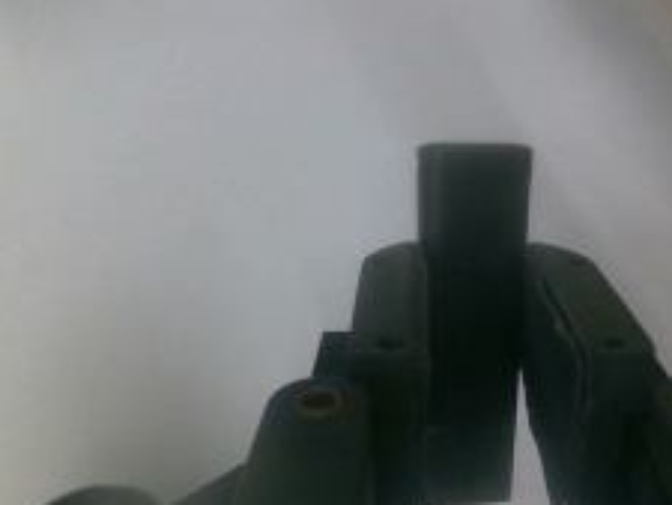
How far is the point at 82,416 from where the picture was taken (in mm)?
205

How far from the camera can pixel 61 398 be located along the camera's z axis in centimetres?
20.9

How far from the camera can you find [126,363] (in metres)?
0.21

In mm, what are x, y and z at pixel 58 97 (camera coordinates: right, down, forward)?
(-106, -60, 266)

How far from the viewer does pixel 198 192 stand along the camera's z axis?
0.768 feet

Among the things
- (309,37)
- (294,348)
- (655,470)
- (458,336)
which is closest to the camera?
(655,470)

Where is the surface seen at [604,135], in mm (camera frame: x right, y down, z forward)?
(93, -40, 215)

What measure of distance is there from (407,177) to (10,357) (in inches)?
5.51

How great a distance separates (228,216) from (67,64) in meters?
0.10

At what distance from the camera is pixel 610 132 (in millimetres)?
215

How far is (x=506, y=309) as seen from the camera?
0.09 m

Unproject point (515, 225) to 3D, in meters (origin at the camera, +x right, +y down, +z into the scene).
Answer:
(0.025, -0.004, 0.088)

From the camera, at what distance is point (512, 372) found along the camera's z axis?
9.0cm

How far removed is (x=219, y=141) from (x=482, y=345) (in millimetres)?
175

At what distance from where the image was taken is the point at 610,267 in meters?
0.19

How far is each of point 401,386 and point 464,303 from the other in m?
0.02

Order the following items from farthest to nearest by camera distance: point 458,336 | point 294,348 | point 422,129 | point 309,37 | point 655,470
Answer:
point 309,37 > point 422,129 > point 294,348 > point 458,336 > point 655,470

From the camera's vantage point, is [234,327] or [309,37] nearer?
[234,327]

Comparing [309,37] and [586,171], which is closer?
[586,171]

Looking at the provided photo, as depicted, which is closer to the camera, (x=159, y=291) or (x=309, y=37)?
(x=159, y=291)

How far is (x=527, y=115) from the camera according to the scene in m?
0.23

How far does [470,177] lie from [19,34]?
0.26m
